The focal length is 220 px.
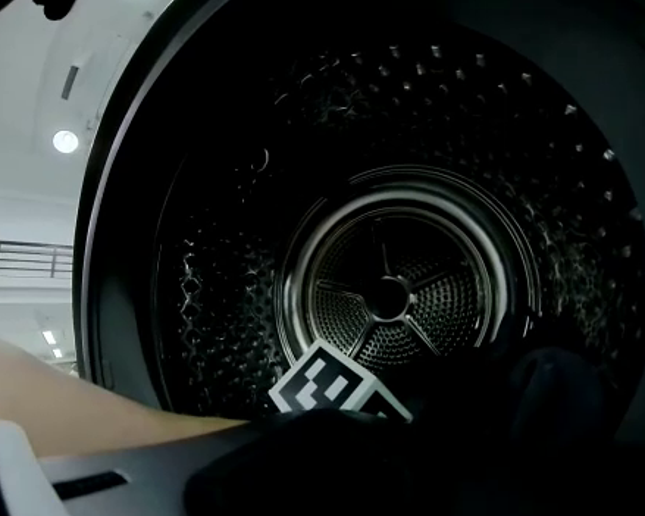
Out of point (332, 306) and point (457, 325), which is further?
point (332, 306)

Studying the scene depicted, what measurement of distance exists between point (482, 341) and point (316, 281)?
411 mm

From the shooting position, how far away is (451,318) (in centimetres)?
39.9

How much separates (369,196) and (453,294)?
11.35 inches

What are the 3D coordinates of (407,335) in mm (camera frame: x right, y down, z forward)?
(185, 163, 436)

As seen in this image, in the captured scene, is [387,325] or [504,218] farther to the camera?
[387,325]

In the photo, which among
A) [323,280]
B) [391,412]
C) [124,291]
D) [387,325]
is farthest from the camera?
[323,280]

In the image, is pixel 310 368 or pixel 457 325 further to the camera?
pixel 457 325

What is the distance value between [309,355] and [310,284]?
41.8cm

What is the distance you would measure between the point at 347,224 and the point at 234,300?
0.33m

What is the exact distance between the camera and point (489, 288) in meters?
0.37

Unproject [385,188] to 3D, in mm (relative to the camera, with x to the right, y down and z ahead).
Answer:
(143, -160, 498)

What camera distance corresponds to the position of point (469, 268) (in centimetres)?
40.2

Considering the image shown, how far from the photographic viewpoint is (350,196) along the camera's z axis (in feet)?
1.77

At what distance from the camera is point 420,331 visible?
42.4 centimetres

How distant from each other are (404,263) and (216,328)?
0.42 m

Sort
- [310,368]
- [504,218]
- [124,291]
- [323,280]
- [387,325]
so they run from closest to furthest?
[310,368]
[124,291]
[504,218]
[387,325]
[323,280]

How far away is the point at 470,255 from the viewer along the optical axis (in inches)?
15.88

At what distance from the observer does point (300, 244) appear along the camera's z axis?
597 mm

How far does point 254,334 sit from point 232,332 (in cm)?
6.3

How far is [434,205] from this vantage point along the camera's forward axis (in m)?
0.44

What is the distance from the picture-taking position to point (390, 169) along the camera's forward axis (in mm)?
482

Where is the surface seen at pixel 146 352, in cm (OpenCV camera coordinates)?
(-23.2, 11.3, 22.3)
